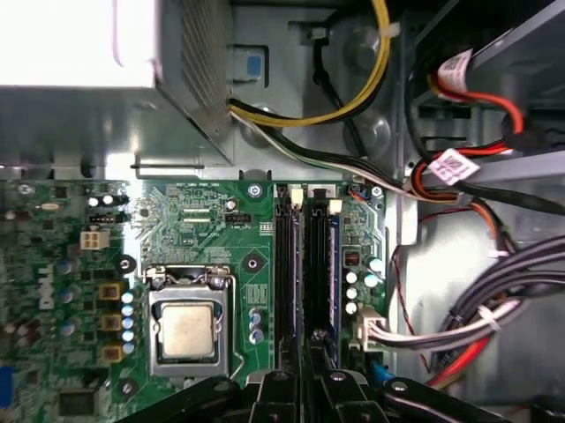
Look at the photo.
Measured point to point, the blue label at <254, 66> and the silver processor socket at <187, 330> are 165 millimetres apart.
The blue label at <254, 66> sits 216 millimetres from the camera.
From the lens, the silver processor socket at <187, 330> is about 203 millimetres away.
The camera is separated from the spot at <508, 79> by 166 millimetres.
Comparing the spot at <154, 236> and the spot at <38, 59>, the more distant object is the spot at <154, 236>.
